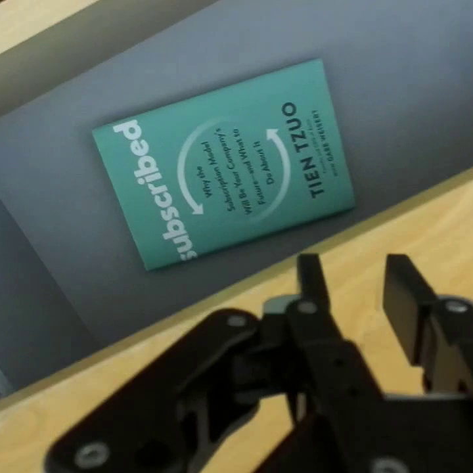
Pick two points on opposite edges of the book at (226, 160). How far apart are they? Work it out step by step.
Real span ~ 14.4 cm
Edges: (205, 93), (251, 240)
Span in pixels = sqrt((251 - 205)**2 + (240 - 93)**2) = 154 px
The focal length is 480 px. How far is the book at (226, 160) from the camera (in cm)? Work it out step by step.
Distance from the camera = focal length * real span / span in pixels = 480 * 14.4 / 154 = 44.9 cm
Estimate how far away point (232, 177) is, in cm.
45.6
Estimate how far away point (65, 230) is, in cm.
47.6
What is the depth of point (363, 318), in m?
0.322
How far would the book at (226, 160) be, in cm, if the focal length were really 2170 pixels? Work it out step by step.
Distance from the camera = focal length * real span / span in pixels = 2170 * 14.4 / 154 = 202.9 cm
